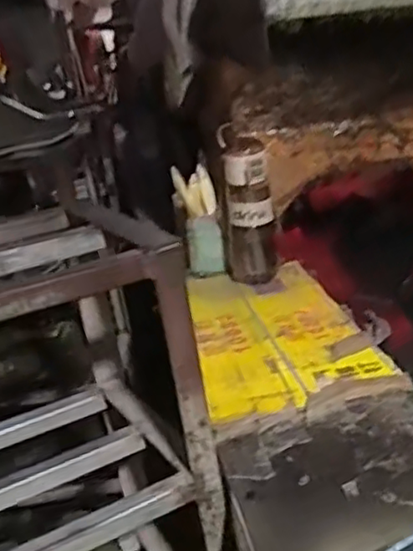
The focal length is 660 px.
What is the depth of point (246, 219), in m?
1.026
